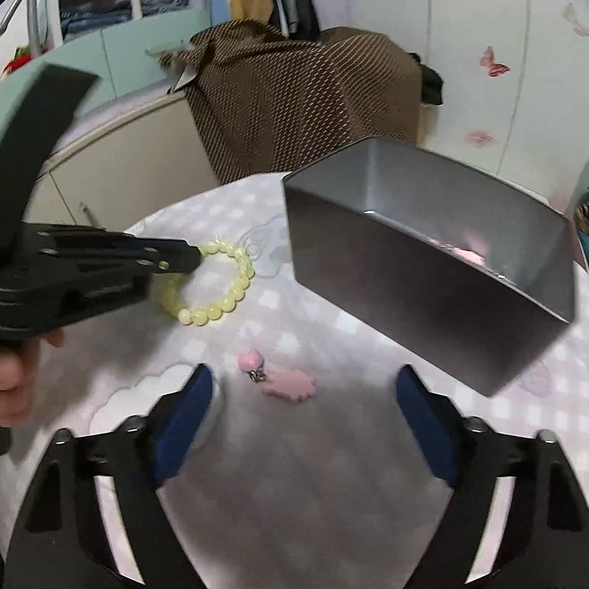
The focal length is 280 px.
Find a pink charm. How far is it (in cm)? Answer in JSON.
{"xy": [293, 384], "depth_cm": 13.1}
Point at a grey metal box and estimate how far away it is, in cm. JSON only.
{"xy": [408, 288], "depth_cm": 11.3}
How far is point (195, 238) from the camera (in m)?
0.21
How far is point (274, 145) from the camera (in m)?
0.60
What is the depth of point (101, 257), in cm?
10.2
